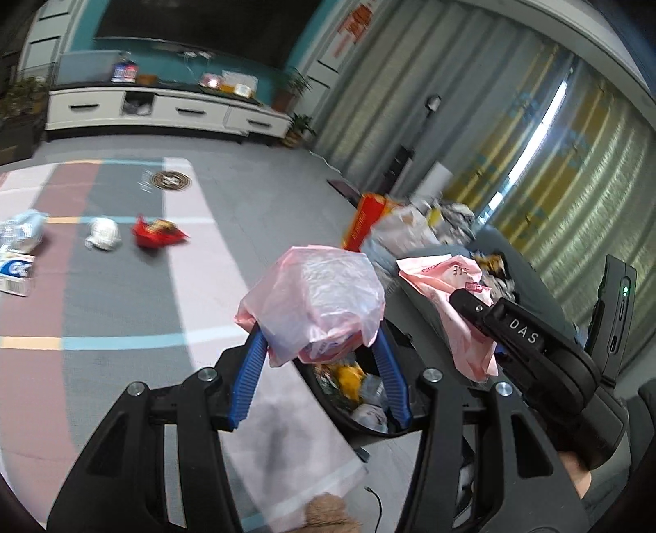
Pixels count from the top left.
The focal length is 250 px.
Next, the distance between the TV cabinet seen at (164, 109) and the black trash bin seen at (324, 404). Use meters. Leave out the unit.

1.92

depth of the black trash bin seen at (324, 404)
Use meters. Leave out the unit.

0.26

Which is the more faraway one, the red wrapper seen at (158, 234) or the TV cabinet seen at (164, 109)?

TV cabinet

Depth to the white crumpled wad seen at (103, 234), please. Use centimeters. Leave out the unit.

23

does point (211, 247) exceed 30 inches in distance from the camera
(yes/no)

no

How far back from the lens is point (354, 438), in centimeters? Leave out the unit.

25

